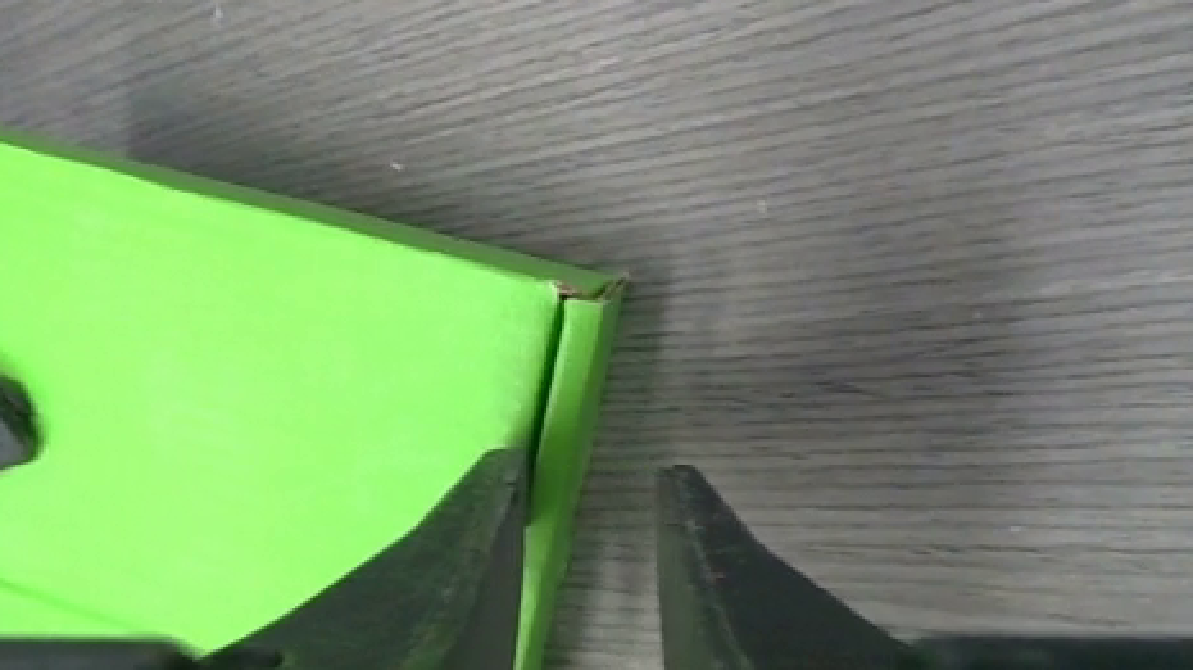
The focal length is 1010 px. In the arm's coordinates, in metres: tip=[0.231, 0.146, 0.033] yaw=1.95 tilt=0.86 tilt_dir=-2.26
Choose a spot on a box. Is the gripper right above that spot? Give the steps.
Box: at (262, 376)
Spot straight below the gripper: (649, 454)
Offset right in the image ≈ -0.052 m
Offset up in the image ≈ 0.013 m
Image right, in the arm's axes = (cos(yaw), sin(yaw)) = (cos(1.95), sin(1.95)) = (-0.370, 0.929)
Image up, in the arm's axes = (-sin(yaw), cos(yaw)) = (-0.929, -0.370)
Move = offset right × image right + offset up × image up = -0.052 × (-0.370, 0.929) + 0.013 × (-0.929, -0.370) = (0.007, -0.053) m
Target = tip + move = (0.231, 0.146) + (0.007, -0.053) = (0.238, 0.093) m
Distance to move = √(0.007² + (-0.053)²) = 0.053 m
Lined up (within 0.02 m)? 0.053 ≥ 0.02, so no
